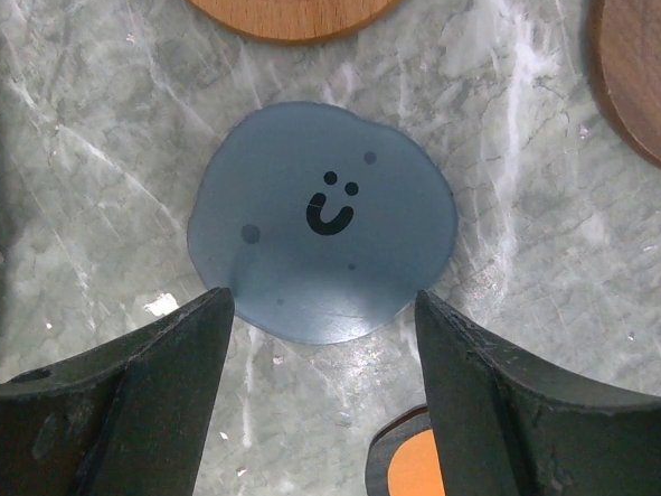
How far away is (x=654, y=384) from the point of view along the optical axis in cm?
15.2

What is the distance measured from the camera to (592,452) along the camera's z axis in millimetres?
50

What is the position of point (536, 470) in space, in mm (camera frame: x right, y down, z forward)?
(31, 33, 64)

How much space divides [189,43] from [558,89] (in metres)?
0.11

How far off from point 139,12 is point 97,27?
14 mm

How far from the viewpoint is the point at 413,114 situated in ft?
0.43

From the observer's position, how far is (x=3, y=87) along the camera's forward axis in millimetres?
144

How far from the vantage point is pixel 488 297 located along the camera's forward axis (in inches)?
5.83

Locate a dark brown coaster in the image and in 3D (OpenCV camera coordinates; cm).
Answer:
(654, 76), at (8.7, -4.6, 11.4)

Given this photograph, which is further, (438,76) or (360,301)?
(360,301)

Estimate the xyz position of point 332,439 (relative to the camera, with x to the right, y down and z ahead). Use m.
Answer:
(0.001, 0.078, 0.178)

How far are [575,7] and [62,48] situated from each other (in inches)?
5.97

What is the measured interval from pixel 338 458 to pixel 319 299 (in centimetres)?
7.7

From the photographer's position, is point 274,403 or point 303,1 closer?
point 303,1

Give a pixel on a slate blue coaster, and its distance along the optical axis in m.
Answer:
[324,222], 0.140 m

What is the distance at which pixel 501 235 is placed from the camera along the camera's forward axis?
0.14 meters

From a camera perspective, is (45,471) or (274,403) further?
(274,403)

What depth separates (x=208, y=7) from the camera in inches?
4.74

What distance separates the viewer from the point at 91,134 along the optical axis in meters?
0.15
